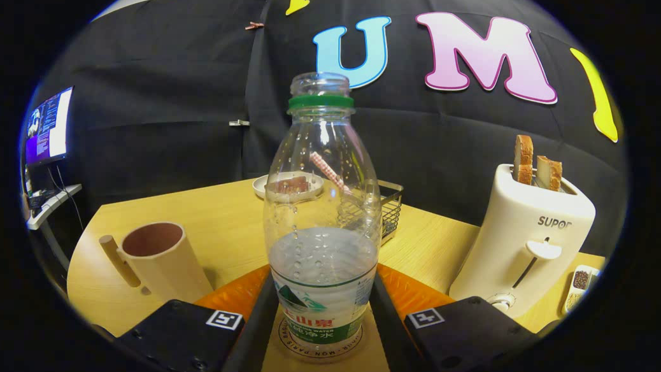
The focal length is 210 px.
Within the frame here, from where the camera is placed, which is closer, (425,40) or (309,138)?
(309,138)

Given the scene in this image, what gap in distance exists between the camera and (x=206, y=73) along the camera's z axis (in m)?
0.760

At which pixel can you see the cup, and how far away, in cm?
(160, 258), 12.3 cm

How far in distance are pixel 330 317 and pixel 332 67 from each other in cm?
72.5

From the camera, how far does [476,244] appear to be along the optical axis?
150 mm

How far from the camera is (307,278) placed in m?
0.090

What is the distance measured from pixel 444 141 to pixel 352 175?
1.410 ft

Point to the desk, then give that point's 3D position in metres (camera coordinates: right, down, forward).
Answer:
(218,210), at (-0.258, 0.067, 0.429)

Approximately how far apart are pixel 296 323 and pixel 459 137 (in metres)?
0.478

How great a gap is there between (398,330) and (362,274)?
4.0cm

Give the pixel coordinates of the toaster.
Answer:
(520, 242)

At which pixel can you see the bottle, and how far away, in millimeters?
(323,210), 89 millimeters

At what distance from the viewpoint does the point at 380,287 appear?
0.354 feet

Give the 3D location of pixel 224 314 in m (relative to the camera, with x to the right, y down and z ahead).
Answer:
(-0.047, 0.067, 0.067)

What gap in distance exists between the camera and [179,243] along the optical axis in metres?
0.147

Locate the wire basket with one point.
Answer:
[386,207]

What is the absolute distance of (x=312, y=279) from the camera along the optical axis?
0.090 metres

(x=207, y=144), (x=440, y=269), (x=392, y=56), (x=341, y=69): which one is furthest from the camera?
(x=207, y=144)

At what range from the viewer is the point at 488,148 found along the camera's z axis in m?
0.350

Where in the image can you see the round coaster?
(321, 355)

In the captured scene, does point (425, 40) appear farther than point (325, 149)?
Yes

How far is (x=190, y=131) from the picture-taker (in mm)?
797

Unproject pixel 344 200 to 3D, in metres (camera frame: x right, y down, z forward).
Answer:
(0.006, 0.007, 0.091)
